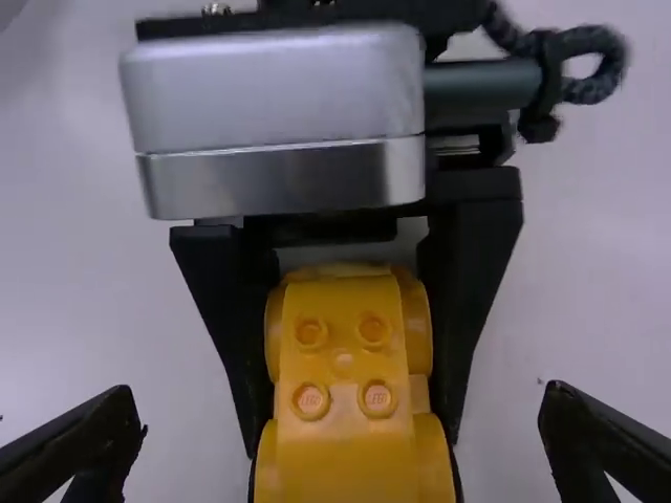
### how far should the hand go to the side and up or down to be in front of the studded yellow block seen at column 352, row 435
Answer in a sentence.
The gripper is lined up with the studded yellow block seen at column 352, row 435 once it moves 0.1 inches right and 0.4 inches down.

